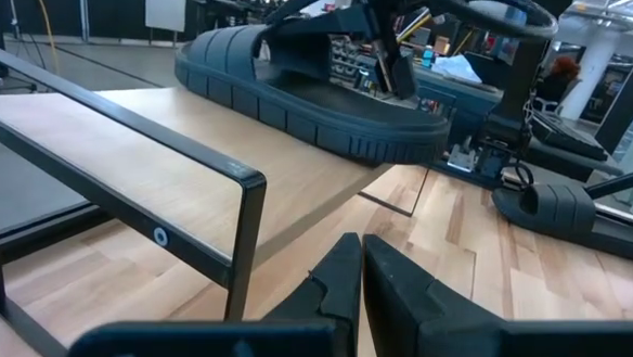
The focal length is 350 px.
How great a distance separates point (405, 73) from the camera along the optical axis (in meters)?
0.290

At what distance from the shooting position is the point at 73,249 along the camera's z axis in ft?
1.007

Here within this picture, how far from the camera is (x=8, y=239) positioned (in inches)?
11.02

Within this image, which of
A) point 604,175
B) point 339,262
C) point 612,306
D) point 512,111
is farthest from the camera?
point 604,175

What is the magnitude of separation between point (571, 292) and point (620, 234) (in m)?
0.215

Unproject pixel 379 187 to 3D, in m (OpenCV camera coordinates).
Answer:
(0.099, 0.014, 0.543)

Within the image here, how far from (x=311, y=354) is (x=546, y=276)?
18.68 inches

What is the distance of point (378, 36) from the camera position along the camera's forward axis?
278 mm

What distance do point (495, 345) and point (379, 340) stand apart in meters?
0.049

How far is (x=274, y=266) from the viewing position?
33.5cm

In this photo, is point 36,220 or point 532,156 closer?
point 36,220

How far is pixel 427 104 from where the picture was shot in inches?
35.60

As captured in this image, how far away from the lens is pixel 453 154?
28.71 inches

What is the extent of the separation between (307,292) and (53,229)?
32.7 cm

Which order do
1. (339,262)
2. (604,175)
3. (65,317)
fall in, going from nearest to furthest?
1. (339,262)
2. (65,317)
3. (604,175)

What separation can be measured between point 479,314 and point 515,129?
26.16 inches

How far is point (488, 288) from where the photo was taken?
1.199ft

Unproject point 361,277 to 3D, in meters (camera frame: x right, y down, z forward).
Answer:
(0.011, 0.023, 0.083)

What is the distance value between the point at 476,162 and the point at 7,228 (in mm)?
692

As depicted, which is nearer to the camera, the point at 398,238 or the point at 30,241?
the point at 30,241

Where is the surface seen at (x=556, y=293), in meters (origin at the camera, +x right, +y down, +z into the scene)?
(0.270, 0.129, 0.378)

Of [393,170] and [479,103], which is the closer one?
[393,170]

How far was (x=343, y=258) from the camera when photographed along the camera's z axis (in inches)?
3.34
